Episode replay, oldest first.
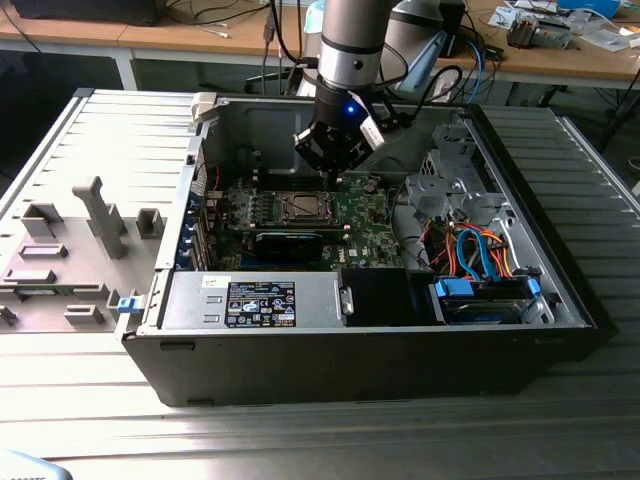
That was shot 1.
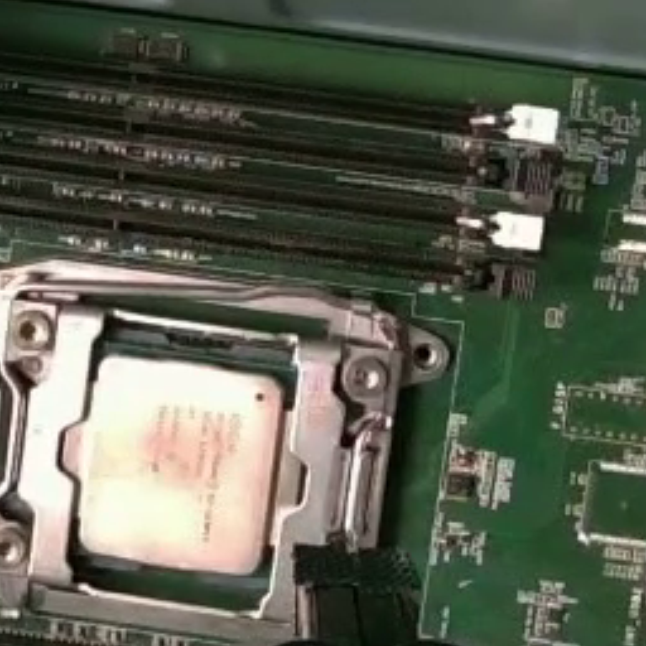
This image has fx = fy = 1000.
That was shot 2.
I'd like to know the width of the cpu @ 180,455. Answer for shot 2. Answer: My estimate is 0.043 meters.
